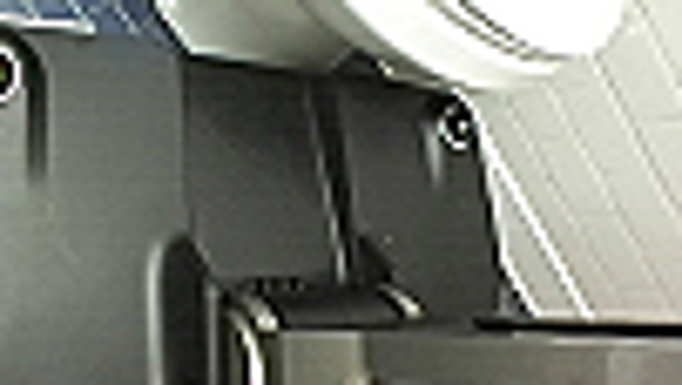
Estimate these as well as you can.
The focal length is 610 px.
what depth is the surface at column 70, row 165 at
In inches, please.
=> 18.5 in
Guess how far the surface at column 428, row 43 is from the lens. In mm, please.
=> 567 mm
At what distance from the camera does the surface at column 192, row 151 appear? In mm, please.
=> 580 mm
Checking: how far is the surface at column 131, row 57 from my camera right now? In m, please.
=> 0.528 m
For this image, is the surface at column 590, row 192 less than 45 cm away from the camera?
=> no
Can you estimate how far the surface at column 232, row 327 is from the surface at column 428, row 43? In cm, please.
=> 30.9 cm
